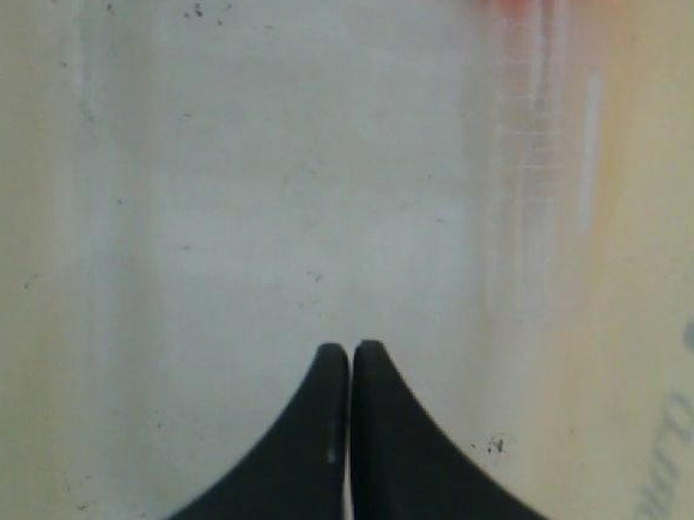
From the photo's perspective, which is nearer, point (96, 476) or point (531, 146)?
point (531, 146)

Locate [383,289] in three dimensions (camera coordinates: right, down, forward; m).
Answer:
(0.011, 0.009, 0.185)

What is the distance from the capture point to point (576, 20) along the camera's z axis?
0.155m

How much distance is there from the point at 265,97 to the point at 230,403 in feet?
0.323

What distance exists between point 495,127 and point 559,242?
0.040 metres

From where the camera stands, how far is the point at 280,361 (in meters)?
0.191

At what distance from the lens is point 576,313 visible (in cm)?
18.3

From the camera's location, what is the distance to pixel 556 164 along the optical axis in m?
0.171

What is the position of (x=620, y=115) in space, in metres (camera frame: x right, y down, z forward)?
(0.075, -0.040, 0.160)

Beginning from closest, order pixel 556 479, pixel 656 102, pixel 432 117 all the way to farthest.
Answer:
pixel 656 102 < pixel 432 117 < pixel 556 479

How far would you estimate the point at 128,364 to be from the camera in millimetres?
187

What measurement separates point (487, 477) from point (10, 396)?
136 millimetres

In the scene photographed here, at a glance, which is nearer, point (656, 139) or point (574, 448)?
point (656, 139)

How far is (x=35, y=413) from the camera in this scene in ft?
0.576

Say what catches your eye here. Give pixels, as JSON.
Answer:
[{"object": "orange-capped clear tube", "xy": [548, 111]}]

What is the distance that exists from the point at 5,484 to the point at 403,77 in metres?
0.153

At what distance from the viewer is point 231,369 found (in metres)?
0.191

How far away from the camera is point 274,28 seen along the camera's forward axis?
15.7 centimetres
